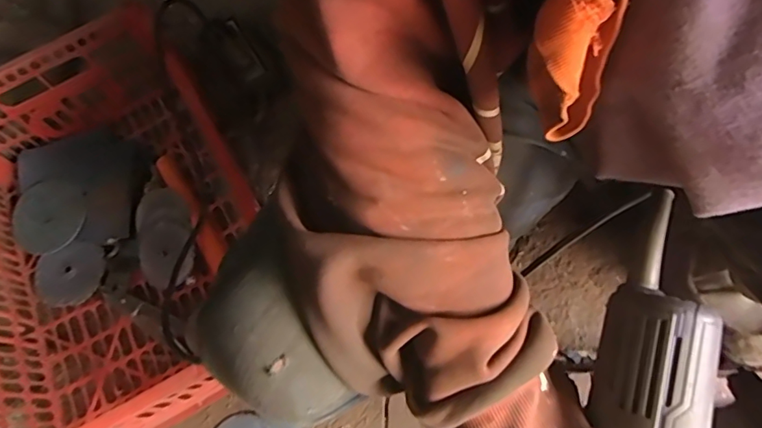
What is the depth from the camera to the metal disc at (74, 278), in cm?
58.8
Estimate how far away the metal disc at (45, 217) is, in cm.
61.6
